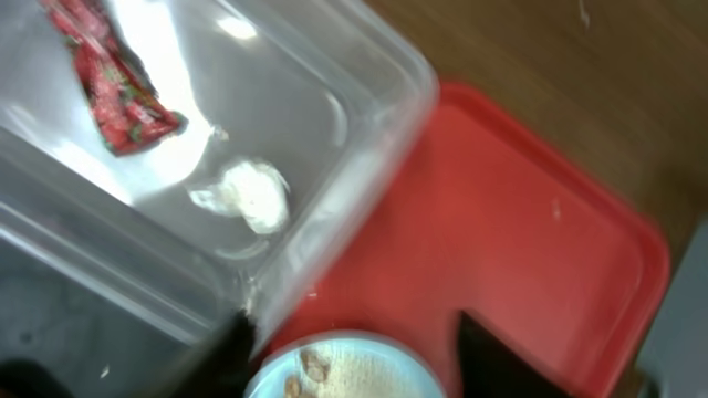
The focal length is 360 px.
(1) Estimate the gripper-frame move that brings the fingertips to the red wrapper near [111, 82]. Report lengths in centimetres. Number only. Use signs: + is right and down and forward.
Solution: (-17, -4, +18)
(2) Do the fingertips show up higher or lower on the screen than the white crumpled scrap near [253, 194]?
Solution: lower
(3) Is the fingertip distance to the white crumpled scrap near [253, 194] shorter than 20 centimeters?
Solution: yes
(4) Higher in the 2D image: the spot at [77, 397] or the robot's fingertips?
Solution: the robot's fingertips
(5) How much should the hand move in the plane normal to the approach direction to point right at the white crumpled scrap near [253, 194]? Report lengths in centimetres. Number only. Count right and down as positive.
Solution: (-7, +3)
